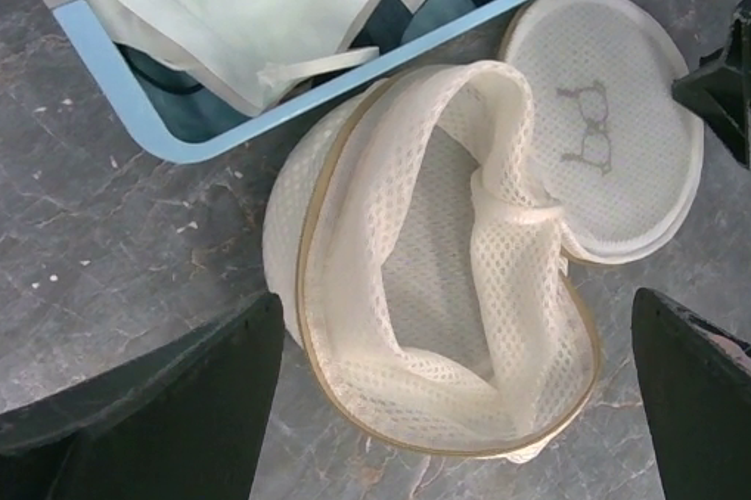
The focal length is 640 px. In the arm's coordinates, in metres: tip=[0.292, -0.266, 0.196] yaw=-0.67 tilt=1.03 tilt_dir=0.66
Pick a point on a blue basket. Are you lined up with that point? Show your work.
Blue basket: at (129, 95)
Going straight down, the gripper lands at: (359, 300)
Gap right in the picture ≈ -0.080 m
Gap up in the picture ≈ 0.071 m
Picture right, in the arm's axes = (cos(yaw), sin(yaw)) = (cos(-0.67), sin(-0.67)) = (0.784, -0.621)
Picture up, in the arm's axes = (-sin(yaw), cos(yaw)) = (0.621, 0.784)
Move = gap right × picture right + gap up × picture up = -0.080 × (0.784, -0.621) + 0.071 × (0.621, 0.784) = (-0.019, 0.105) m
Target = tip + move = (0.292, -0.266) + (-0.019, 0.105) = (0.273, -0.161) m
Length of the move = √((-0.019)² + 0.105²) = 0.107 m
Lined up (within 0.02 m)? 0.107 ≥ 0.02, so no
